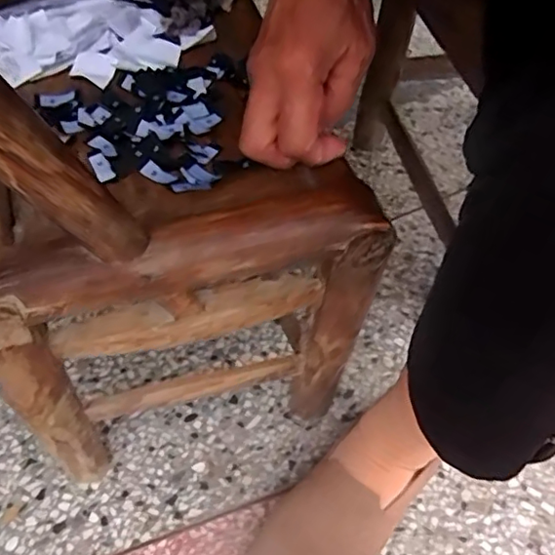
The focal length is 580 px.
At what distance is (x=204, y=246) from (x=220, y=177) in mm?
80

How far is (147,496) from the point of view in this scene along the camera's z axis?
53.4 cm

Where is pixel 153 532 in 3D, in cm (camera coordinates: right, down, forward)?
(-11.5, 23.5, 51.4)

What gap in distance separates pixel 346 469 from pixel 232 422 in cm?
14.2

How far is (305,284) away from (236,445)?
24.2cm

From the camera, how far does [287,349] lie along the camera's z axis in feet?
2.148

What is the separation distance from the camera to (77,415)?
43.8 cm

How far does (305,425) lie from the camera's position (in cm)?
59.5

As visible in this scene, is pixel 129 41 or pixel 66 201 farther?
pixel 129 41

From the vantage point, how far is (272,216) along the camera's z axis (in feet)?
1.099

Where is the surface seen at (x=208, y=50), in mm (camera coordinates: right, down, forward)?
(-57, -182, 471)

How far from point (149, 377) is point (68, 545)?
0.184 metres

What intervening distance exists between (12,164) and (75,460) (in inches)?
12.96

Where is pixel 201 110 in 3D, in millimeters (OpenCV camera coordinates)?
(-56, -120, 423)

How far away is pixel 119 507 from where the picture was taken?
0.525 m

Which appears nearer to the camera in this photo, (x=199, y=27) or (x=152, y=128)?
(x=152, y=128)

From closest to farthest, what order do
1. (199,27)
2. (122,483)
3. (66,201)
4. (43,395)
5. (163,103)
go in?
(66,201) < (43,395) < (163,103) < (199,27) < (122,483)

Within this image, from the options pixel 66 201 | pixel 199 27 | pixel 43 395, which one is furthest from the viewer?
pixel 199 27

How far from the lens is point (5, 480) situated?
53.1 cm

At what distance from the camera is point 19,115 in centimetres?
22.6

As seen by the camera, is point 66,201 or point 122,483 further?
point 122,483

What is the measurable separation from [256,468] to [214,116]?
0.337 m

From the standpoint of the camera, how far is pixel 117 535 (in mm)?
509
